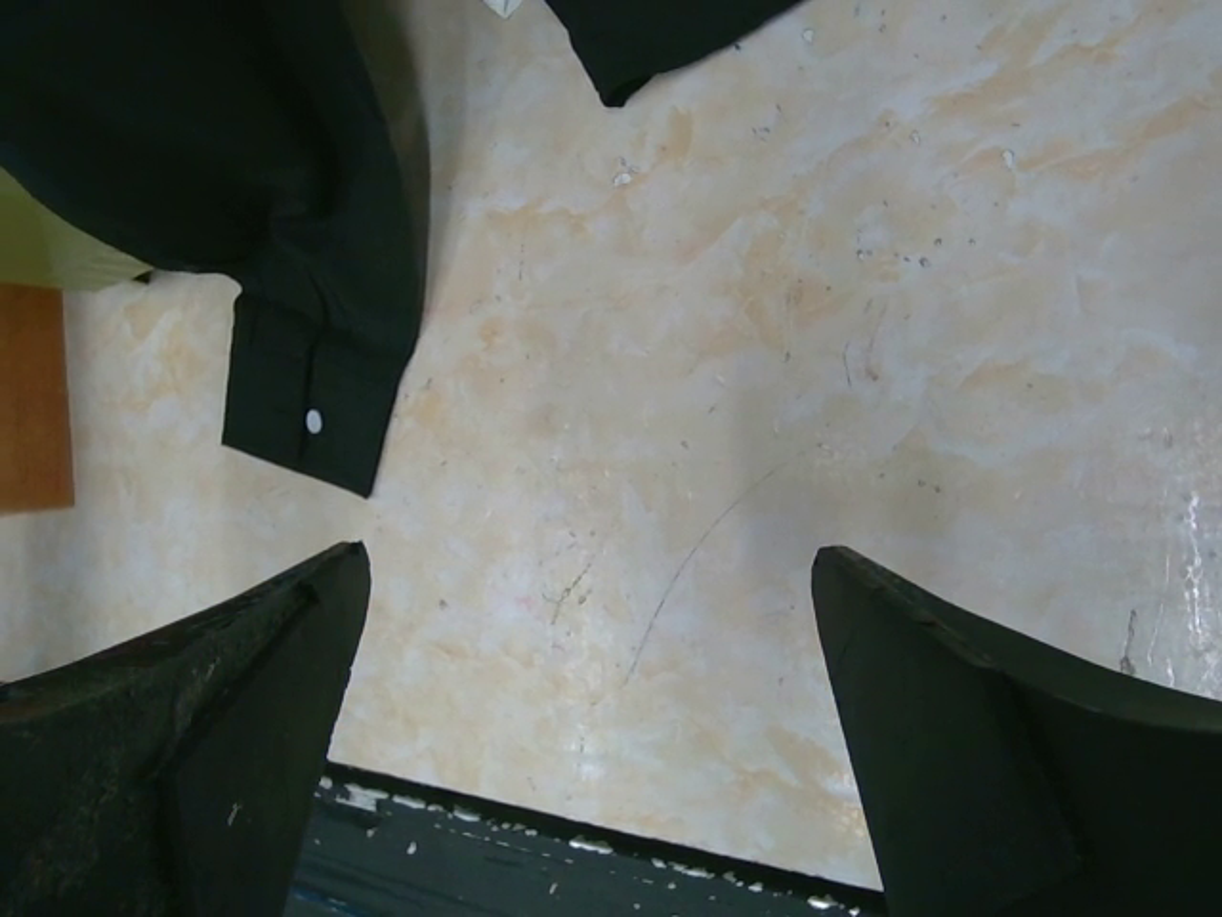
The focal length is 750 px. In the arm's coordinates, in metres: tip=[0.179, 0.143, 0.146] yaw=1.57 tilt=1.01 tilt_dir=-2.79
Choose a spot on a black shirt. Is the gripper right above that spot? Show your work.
Black shirt: pixel (210, 153)
Spot straight below the gripper: (779, 537)
Gap right in the picture: about -0.191 m
Gap up in the picture: about 0.145 m
Picture right, in the arm's axes = (cos(yaw), sin(yaw)) = (cos(1.57), sin(1.57)) = (0.001, 1.000)
Picture up, in the arm's axes = (-sin(yaw), cos(yaw)) = (-1.000, 0.001)
Move = gap right * picture right + gap up * picture up = -0.191 * (0.001, 1.000) + 0.145 * (-1.000, 0.001) = (-0.145, -0.191) m
Goal = tip + move = (0.179, 0.143) + (-0.145, -0.191) = (0.034, -0.048) m
Distance to move = sqrt((-0.145)^2 + (-0.191)^2) = 0.240 m
Lined up (within 0.02 m)? 0.240 >= 0.02, so no
